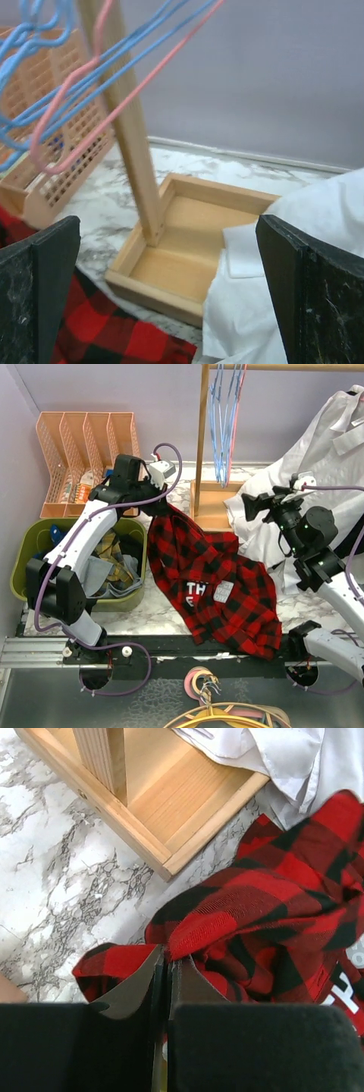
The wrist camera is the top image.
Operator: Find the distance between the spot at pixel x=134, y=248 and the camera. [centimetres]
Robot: 48.2 centimetres.
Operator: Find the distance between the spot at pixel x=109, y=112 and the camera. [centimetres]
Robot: 34.0 centimetres.
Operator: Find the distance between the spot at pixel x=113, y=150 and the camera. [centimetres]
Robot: 73.6 centimetres.
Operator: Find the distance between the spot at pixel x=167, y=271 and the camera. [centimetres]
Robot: 48.8 centimetres.
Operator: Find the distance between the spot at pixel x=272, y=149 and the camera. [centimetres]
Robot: 65.8 centimetres.
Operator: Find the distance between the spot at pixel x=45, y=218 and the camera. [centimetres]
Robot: 58.0 centimetres.
